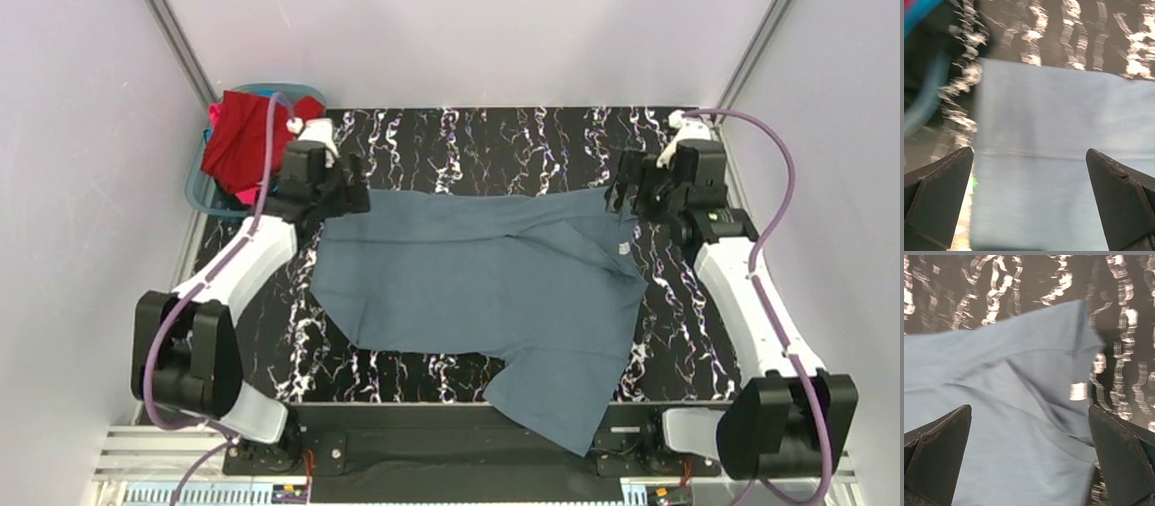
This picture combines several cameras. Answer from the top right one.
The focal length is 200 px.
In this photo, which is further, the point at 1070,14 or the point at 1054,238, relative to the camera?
the point at 1070,14

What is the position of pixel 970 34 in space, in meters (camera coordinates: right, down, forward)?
(-0.084, -0.129, 0.289)

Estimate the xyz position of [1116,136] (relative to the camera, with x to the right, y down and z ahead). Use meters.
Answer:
(0.129, 0.017, 0.298)

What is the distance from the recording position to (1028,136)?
0.286 m

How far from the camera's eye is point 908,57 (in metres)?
0.199

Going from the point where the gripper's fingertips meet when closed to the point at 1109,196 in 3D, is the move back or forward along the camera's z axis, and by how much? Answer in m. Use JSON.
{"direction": "back", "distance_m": 0.042}

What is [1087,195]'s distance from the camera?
28.8cm

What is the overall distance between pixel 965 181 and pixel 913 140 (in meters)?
0.176

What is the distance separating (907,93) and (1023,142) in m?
0.151

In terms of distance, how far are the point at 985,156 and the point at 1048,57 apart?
16.7 centimetres

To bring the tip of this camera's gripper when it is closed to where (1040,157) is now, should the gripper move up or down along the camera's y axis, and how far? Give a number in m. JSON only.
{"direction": "down", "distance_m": 0.024}

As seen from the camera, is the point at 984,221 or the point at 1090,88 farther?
the point at 1090,88

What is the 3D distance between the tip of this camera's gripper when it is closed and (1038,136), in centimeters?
13.9

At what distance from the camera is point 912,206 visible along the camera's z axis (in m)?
0.077

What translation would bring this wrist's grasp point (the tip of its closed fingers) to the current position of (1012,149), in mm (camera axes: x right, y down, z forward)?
(-23, 12, 134)

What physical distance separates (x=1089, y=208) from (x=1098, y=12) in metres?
0.294

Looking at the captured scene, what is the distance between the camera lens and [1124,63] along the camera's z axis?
1.010ft

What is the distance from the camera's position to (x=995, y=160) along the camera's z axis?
0.280 metres

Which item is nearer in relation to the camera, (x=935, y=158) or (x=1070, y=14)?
(x=935, y=158)

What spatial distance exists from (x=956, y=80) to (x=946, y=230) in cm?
21.9

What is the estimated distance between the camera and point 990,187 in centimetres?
27.6

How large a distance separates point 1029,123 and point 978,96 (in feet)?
0.264

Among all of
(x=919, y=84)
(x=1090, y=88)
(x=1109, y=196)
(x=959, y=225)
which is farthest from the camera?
(x=1090, y=88)

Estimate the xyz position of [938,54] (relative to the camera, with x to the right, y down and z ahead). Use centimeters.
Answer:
(-8.8, -6.8, 19.6)

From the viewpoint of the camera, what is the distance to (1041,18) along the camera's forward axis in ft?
0.986

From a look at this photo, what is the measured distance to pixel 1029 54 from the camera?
29.5 cm

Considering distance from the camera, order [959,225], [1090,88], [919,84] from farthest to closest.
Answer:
[1090,88]
[959,225]
[919,84]
